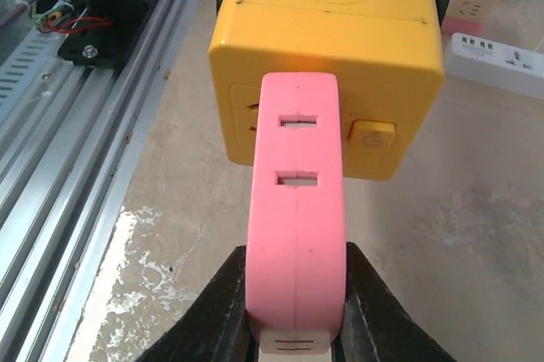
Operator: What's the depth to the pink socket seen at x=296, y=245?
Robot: 7 cm
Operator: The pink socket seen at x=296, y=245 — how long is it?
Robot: 6 cm
